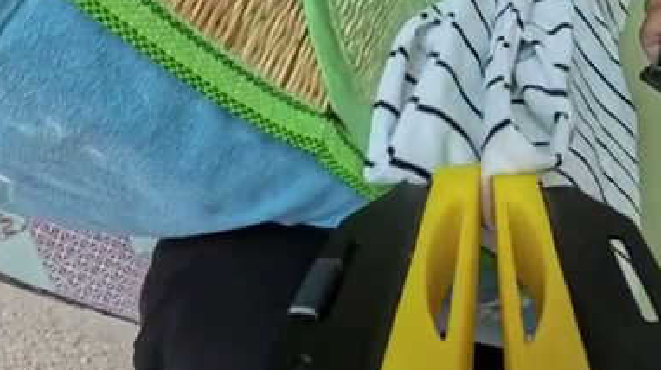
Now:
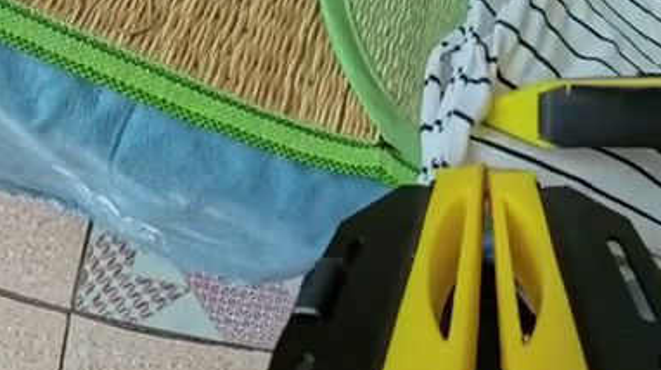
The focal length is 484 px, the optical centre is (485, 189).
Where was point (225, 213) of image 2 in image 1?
[110, 158]
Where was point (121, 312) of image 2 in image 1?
out of view
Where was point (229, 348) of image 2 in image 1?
[60, 302]
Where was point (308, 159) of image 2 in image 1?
[242, 111]
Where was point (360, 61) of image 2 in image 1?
[324, 8]
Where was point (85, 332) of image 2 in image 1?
out of view
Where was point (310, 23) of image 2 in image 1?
out of view
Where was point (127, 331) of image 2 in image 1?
out of view
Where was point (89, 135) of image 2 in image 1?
out of view
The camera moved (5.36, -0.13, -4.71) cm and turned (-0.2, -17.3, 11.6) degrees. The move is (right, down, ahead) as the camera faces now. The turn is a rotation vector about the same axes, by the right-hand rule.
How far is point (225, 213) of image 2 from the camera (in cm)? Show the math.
In image 1: (110, 158)
Lens distortion: too large to triangulate
Depth by eye ≈ 30.2 cm
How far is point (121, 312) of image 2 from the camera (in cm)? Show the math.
In image 1: out of view, so can't triangulate
Depth by eye ≈ 79.7 cm
